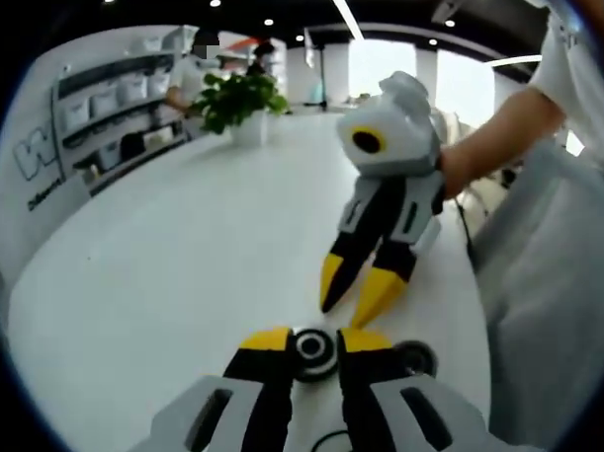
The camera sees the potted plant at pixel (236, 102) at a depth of 0.581 metres.
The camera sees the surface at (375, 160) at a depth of 0.154 metres.
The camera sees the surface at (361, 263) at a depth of 0.176 metres.
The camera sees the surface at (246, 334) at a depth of 0.153 metres.
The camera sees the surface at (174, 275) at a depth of 0.210 metres.
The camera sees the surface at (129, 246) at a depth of 0.263 metres.
